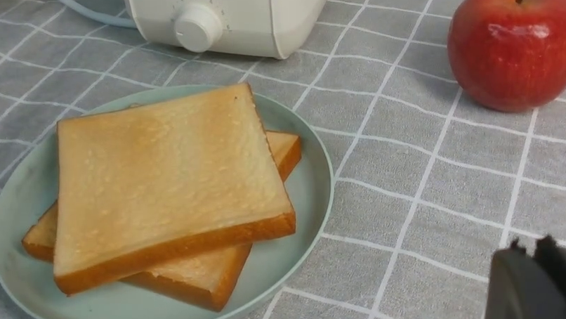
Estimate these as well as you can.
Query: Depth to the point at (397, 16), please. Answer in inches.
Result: 19.6 in
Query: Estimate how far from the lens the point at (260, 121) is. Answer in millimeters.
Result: 361 mm
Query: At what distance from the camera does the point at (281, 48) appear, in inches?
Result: 17.0 in
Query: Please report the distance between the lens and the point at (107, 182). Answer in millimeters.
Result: 336 mm
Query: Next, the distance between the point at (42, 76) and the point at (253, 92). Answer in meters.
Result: 0.175 m
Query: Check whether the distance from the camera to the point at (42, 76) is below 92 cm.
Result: yes
